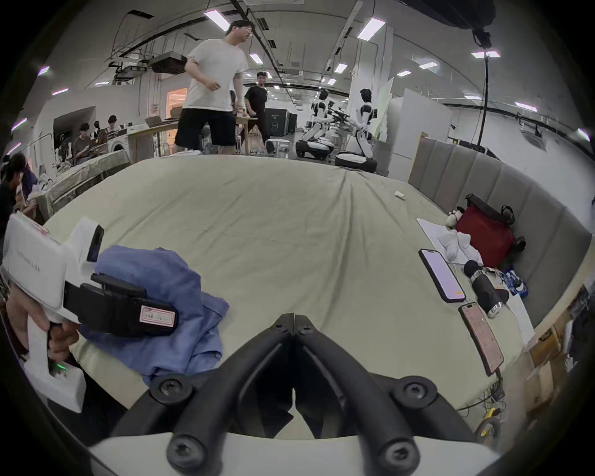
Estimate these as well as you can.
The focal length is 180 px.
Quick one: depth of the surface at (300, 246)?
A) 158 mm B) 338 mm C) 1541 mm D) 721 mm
B
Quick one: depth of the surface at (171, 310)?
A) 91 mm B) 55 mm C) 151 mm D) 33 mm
C
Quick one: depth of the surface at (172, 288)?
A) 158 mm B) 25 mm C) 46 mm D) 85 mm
A
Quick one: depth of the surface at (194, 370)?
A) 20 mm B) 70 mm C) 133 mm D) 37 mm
C
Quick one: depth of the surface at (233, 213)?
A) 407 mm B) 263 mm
A
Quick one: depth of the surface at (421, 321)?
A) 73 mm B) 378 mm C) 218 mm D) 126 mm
C
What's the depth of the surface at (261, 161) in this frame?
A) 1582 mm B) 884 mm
B
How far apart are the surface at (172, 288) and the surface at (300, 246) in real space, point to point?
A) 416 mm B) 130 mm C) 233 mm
C
